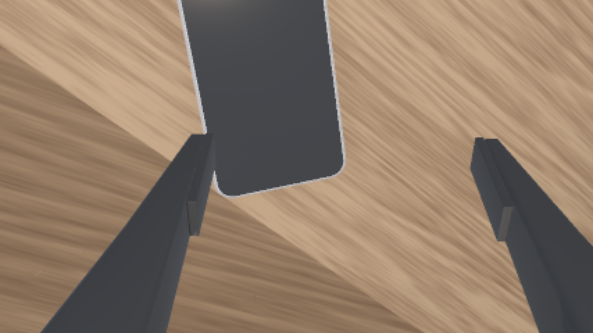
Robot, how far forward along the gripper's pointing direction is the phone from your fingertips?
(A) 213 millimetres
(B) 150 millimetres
B
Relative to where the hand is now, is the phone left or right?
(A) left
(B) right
A
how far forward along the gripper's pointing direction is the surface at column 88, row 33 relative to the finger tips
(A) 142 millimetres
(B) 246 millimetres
A
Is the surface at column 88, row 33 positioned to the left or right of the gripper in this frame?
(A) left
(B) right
A
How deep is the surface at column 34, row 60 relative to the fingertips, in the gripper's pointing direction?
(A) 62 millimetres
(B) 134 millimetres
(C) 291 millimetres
B
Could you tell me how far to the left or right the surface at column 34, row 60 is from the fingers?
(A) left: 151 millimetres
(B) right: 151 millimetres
A
